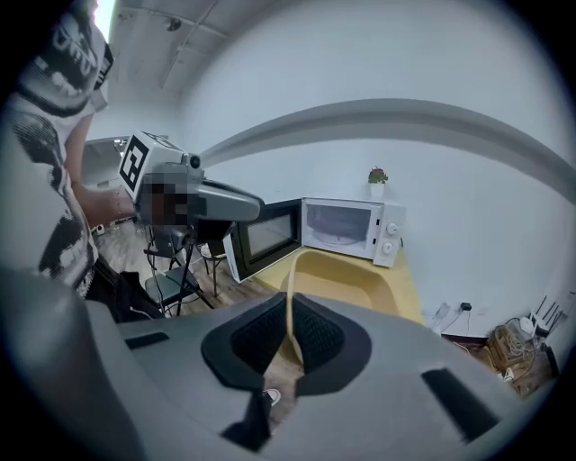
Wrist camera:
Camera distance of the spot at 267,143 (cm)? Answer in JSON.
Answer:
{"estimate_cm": 102.2}
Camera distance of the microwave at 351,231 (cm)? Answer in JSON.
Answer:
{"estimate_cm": 73.7}
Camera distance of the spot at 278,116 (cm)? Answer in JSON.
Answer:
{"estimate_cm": 72.8}
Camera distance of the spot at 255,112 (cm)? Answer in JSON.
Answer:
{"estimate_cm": 81.9}
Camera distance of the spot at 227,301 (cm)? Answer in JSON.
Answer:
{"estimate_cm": 119.5}
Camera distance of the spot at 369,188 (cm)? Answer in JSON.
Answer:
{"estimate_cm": 71.0}
